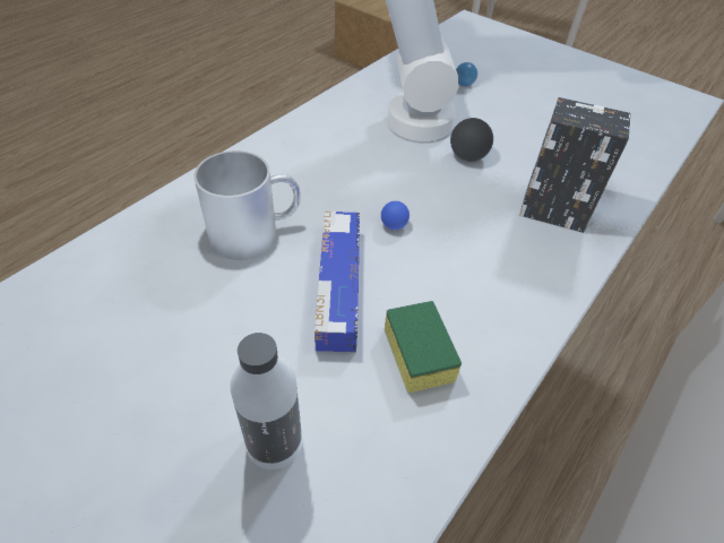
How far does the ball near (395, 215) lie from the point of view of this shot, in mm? 717 millimetres
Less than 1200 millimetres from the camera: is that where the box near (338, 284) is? yes
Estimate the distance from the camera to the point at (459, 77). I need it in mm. 988 millimetres
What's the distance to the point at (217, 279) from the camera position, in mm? 673 millimetres
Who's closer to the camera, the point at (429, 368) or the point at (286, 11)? the point at (429, 368)
